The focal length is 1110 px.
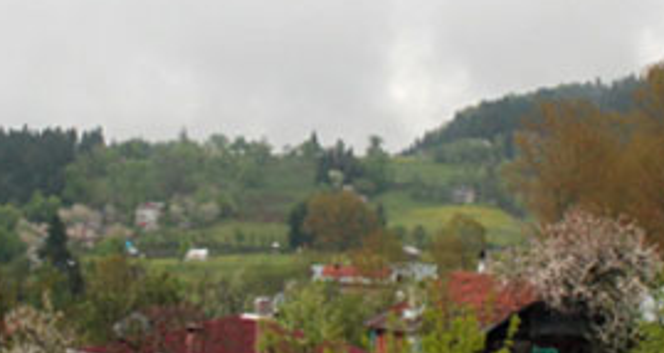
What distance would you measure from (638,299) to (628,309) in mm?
670

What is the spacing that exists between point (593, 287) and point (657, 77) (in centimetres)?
1502

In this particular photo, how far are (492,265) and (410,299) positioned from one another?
599 cm

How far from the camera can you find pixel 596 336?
5378cm

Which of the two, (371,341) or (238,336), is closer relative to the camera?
(238,336)

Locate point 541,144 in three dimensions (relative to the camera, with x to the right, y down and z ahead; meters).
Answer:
(12.30, -1.89, 66.10)

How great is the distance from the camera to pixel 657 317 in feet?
144

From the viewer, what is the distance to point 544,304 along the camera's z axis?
53.3 metres

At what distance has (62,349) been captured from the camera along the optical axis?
4874 centimetres

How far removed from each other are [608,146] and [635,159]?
294 cm

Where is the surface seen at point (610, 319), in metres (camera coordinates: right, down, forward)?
(13.13, 6.76, 53.30)

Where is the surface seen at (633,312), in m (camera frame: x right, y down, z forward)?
(13.95, 6.31, 52.53)

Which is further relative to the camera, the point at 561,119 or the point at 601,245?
the point at 561,119

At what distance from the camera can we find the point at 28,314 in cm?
4972

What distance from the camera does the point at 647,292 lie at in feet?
172

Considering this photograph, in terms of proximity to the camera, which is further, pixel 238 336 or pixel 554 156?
pixel 554 156

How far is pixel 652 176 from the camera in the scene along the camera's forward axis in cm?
6071

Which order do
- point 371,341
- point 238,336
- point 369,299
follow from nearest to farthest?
point 238,336 < point 371,341 < point 369,299

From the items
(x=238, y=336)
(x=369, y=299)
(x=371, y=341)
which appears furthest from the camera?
(x=369, y=299)

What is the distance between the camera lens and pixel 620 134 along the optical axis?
66.6 meters

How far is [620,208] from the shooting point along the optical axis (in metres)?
61.1

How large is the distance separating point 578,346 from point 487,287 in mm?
5736

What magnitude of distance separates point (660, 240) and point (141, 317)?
28695 millimetres
